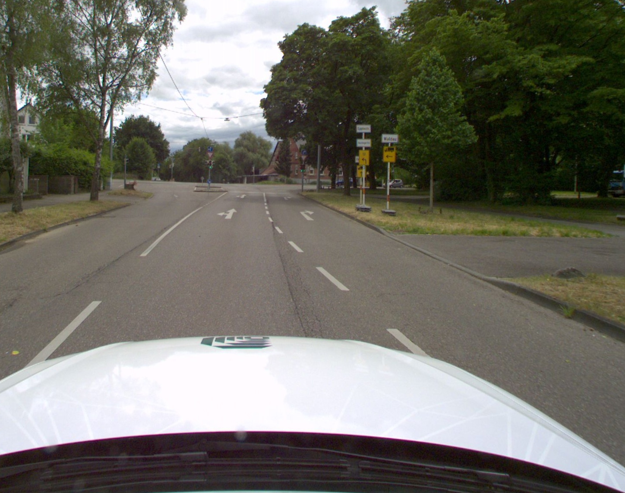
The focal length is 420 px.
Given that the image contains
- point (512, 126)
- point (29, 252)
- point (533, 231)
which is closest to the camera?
point (29, 252)

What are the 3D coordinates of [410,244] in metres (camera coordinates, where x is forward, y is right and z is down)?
(10.72, 2.20, -0.11)

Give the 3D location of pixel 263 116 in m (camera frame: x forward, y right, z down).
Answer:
(30.18, -3.66, -9.53)

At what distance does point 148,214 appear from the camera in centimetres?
1610

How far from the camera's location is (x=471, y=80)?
840 inches

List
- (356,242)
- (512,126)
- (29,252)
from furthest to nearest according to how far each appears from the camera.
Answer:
(512,126) → (356,242) → (29,252)

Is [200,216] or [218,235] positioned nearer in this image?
[218,235]

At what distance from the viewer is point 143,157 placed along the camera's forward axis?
64.1m

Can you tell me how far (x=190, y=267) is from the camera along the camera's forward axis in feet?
23.1

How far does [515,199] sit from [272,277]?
2271 centimetres

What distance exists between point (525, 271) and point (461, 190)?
2250 centimetres

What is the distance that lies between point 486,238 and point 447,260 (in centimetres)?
373

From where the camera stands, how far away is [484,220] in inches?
652

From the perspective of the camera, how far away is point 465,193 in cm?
2959

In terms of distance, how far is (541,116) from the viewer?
80.6ft

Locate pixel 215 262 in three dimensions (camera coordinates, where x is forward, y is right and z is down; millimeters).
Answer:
(7506, -1781, 296)

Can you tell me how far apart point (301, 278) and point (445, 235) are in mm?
6658

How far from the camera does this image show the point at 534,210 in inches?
900

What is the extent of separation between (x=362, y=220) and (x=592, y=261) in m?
7.18

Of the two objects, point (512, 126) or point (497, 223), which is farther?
point (512, 126)

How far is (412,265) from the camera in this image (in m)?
8.21

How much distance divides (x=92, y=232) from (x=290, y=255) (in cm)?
601
